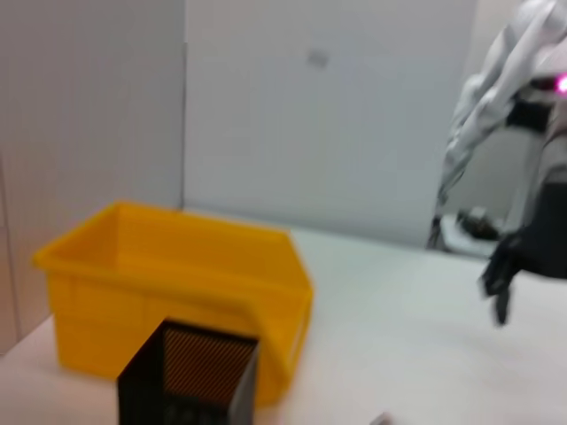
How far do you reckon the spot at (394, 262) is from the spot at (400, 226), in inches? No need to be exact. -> Roughly 2 inches in a straight line.
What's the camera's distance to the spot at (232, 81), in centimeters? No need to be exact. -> The camera is 84 centimeters from the spot at (232, 81).
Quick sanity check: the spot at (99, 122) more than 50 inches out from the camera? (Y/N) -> N
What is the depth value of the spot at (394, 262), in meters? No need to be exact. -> 0.85 meters.
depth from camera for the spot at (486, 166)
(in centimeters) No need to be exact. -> 234 centimeters, roughly.
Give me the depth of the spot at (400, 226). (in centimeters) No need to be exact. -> The depth is 86 centimeters.
